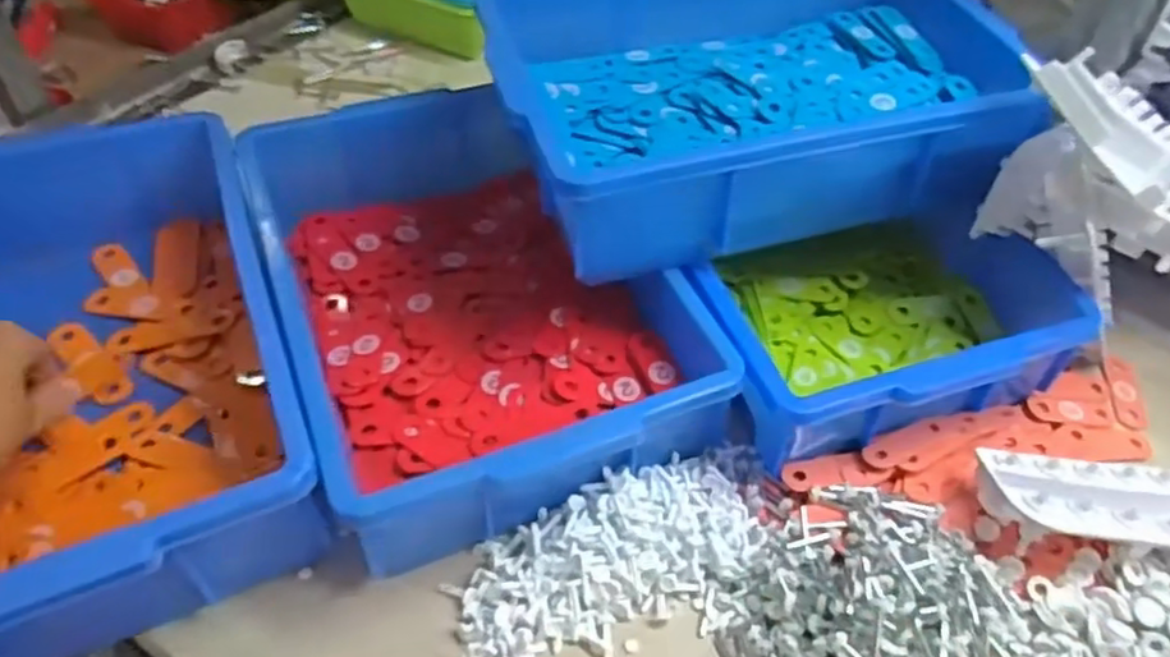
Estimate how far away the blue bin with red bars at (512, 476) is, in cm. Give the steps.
Endpoints: (404, 95), (522, 524)
Physical span: about 31.6 cm
Apparent span = sqrt((522 - 404)^2 + (524 - 95)^2) = 445 px
Focal length: about 830 px
Depth = focal length * physical span / apparent span = 830 * 31.6 / 445 = 58.9 cm
